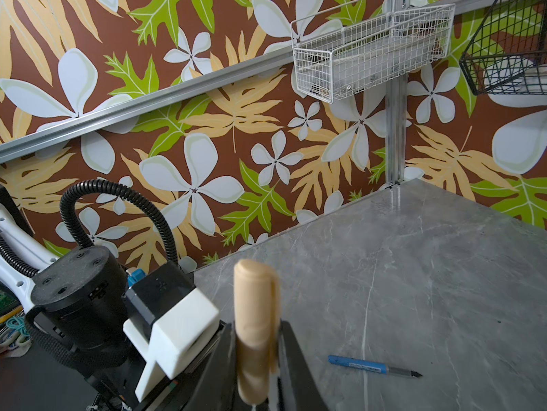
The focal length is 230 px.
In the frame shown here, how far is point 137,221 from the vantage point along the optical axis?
56.8 centimetres

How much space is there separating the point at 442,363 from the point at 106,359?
0.417m

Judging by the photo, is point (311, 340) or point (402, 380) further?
point (311, 340)

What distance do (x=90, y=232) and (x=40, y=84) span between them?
12.28 inches

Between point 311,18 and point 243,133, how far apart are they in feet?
0.920

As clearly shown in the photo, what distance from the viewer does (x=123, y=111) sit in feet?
1.469

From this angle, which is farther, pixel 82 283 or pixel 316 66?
pixel 316 66

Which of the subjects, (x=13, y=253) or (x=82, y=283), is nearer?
(x=82, y=283)

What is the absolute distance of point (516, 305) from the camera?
0.388 m

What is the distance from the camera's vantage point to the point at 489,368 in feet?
1.087

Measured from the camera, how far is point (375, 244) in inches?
21.73

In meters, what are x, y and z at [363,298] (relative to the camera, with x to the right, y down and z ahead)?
(0.166, 0.164, 0.450)

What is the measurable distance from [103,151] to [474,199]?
868 millimetres

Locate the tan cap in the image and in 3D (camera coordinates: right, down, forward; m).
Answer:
[254, 302], at (-0.007, 0.031, 0.078)

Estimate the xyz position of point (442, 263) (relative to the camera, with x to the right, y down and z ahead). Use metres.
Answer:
(0.321, 0.104, 0.474)

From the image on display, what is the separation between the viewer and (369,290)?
1.514ft

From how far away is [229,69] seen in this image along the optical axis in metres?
0.480

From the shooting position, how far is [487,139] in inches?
20.57
